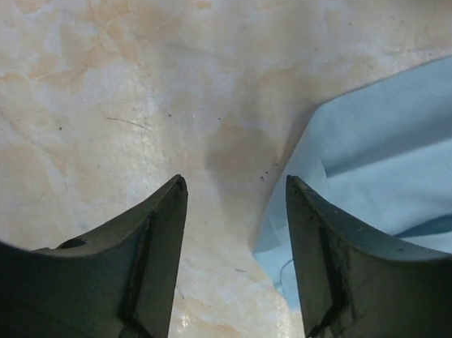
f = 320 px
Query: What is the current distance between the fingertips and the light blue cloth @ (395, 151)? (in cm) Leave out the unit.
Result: 8.0
